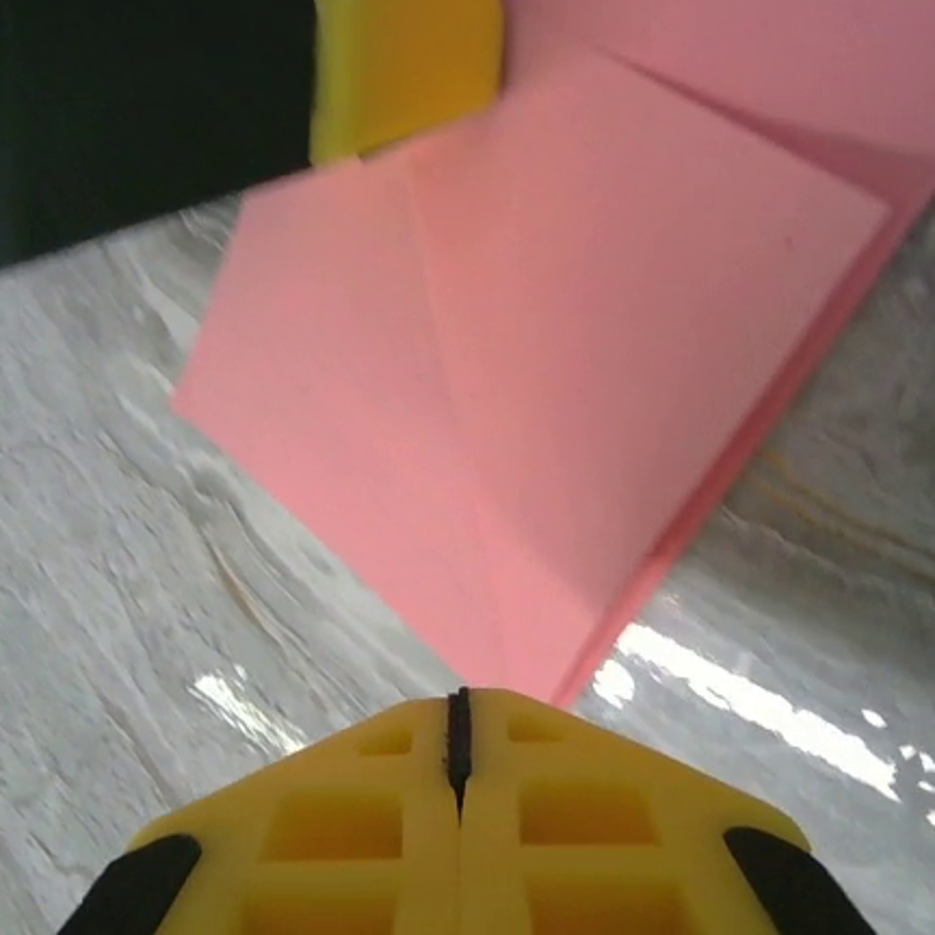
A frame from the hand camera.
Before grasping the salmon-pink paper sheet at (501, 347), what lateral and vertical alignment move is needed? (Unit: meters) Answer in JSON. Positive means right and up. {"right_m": 0.007, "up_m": 0.027}
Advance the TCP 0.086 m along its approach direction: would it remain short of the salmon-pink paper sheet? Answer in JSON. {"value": false}
